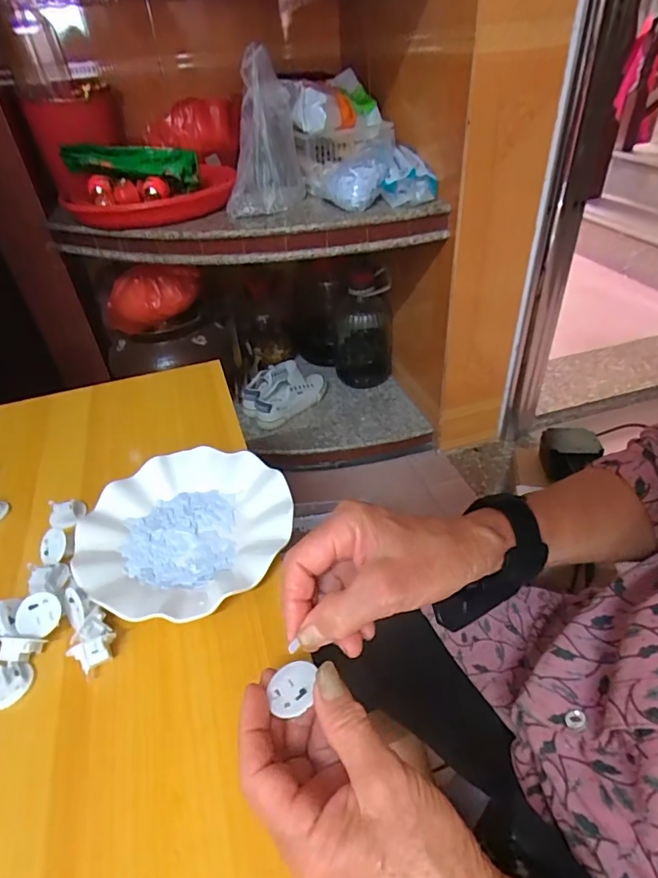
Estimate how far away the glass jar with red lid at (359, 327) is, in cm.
136.4
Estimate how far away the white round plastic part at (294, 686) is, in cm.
28.3
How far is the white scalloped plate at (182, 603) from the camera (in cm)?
43.8
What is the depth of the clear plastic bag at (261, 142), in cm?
90.0
